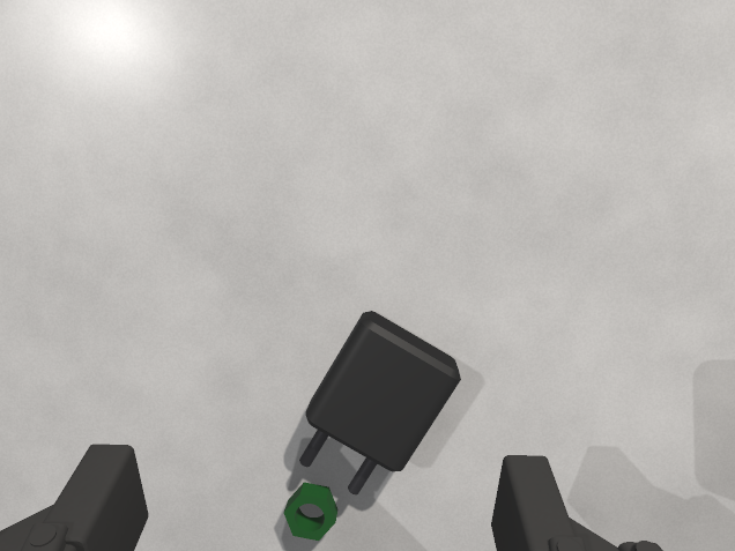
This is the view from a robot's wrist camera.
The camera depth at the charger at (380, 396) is 176 millimetres.
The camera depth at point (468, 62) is 179 millimetres.
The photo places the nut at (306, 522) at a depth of 201 millimetres.
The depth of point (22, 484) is 209 millimetres.
